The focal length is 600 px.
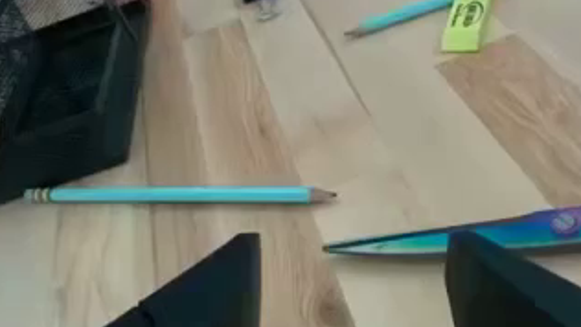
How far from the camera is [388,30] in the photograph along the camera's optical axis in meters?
0.356

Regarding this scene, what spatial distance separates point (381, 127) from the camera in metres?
0.294

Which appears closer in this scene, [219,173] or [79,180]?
[219,173]

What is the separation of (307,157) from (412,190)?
0.060 metres

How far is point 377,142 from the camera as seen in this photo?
0.288 metres

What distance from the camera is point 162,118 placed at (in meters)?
0.365

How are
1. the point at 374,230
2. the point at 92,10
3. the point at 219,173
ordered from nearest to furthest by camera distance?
the point at 374,230 < the point at 219,173 < the point at 92,10

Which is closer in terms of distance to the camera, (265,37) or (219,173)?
(219,173)

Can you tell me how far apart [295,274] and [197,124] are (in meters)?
0.136

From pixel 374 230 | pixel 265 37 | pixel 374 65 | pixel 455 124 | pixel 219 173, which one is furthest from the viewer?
pixel 265 37

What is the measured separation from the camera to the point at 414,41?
1.108ft

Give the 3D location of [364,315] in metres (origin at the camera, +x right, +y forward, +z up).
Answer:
(0.028, 0.222, -0.057)

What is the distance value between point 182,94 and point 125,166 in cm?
6.4

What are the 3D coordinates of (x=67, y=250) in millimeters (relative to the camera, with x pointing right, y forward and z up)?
(-113, 305, -44)

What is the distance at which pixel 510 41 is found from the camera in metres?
0.311

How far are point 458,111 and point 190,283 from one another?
0.745 feet

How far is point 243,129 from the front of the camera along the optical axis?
0.331m

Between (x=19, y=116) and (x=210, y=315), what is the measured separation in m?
0.336

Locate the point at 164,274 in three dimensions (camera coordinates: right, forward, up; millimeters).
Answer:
(-57, 271, -50)

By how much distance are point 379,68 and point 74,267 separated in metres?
0.191

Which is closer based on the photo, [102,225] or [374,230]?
[374,230]

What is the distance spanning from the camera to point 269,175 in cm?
29.7

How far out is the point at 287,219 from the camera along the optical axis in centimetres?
27.1
